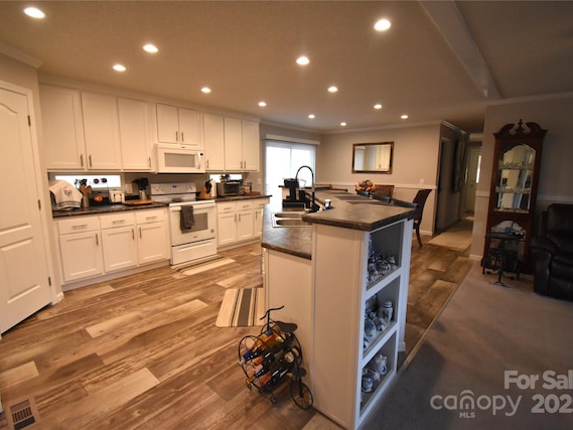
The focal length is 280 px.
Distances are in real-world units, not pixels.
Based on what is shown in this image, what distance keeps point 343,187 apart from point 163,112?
185 inches

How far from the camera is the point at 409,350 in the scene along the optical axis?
7.36 feet

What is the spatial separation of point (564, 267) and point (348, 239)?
3.16 metres

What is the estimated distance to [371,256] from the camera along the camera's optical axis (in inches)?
72.9

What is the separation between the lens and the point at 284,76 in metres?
3.07

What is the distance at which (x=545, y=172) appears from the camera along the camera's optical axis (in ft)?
13.0

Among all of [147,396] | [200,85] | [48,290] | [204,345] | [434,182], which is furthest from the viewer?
[434,182]

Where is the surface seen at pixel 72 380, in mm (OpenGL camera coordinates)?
(-1449, -1116, -1913)

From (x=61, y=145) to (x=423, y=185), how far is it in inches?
246

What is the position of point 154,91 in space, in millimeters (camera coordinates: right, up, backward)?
(-1733, 1628, -3722)

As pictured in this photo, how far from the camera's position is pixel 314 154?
749cm

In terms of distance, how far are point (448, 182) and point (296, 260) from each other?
645cm

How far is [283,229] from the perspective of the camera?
2.37 m

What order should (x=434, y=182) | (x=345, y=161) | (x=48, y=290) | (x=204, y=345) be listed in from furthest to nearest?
(x=345, y=161)
(x=434, y=182)
(x=48, y=290)
(x=204, y=345)

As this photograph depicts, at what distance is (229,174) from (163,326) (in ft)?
11.3

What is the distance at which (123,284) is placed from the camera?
3.48 metres

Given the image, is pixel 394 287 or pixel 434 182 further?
pixel 434 182

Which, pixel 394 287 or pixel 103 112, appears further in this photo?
pixel 103 112

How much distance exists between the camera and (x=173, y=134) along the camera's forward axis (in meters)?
4.24

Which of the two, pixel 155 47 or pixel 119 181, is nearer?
pixel 155 47

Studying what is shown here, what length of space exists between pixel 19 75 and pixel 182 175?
7.72ft

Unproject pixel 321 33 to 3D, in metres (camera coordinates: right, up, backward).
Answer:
(0.26, 1.35, -2.11)

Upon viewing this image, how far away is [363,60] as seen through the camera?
8.59 ft
